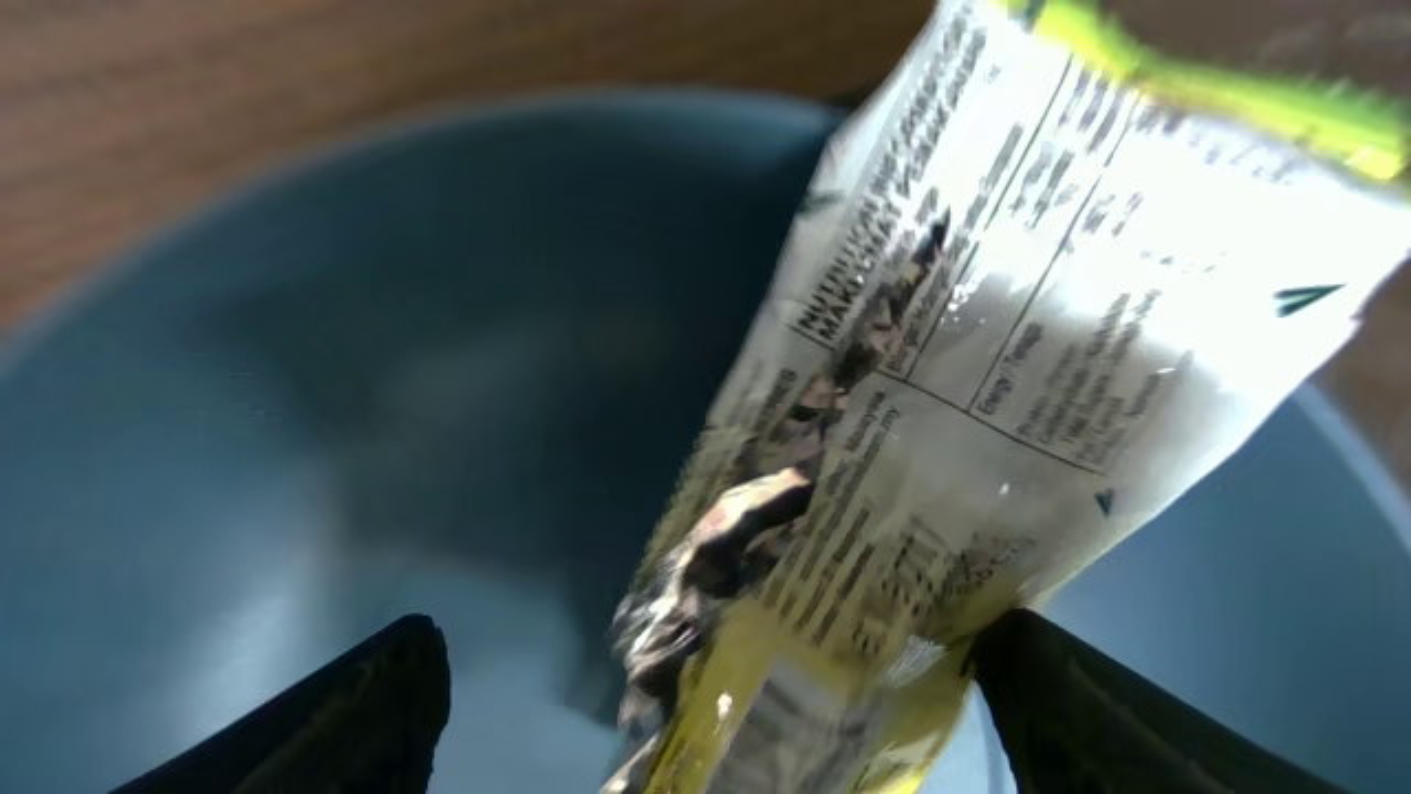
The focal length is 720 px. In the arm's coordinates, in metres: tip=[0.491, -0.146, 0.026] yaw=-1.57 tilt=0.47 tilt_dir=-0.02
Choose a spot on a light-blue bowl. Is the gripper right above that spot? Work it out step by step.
Light-blue bowl: at (356, 409)
Going straight down, the gripper lands at: (704, 651)
Gap right in the image: about -0.055 m
Gap up in the image: about 0.031 m
Image right, in the arm's axes = (cos(yaw), sin(yaw)) = (cos(-1.57), sin(-1.57)) = (0.001, -1.000)
Image up, in the arm's axes = (-sin(yaw), cos(yaw)) = (1.000, 0.001)
Move = gap right * image right + gap up * image up = -0.055 * (0.001, -1.000) + 0.031 * (1.000, 0.001) = (0.031, 0.055) m
Goal = tip + move = (0.491, -0.146) + (0.031, 0.055) = (0.522, -0.091) m
Distance to move = sqrt(0.031^2 + 0.055^2) = 0.063 m
Lined up (within 0.02 m)? 0.063 >= 0.02, so no
